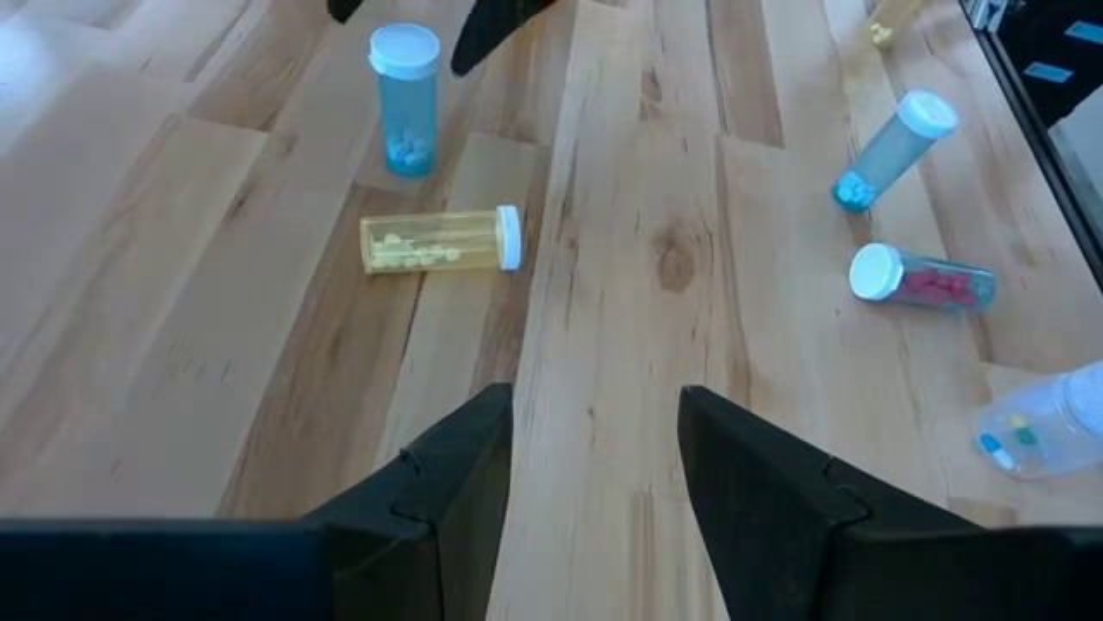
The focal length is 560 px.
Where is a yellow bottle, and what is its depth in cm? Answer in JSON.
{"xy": [454, 240], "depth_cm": 24.0}
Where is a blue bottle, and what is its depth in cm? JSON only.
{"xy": [404, 57], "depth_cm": 21.5}
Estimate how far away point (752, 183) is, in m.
0.306
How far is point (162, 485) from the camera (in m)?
0.181
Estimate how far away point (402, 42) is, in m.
0.218
